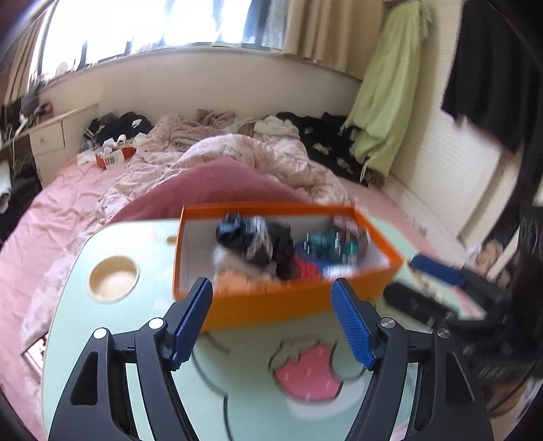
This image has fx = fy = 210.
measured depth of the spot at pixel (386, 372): 4.6 cm.
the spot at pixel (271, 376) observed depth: 15.2 cm.
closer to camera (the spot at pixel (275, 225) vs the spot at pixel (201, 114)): The spot at pixel (275, 225).
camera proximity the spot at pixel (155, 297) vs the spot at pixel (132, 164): The spot at pixel (155, 297).
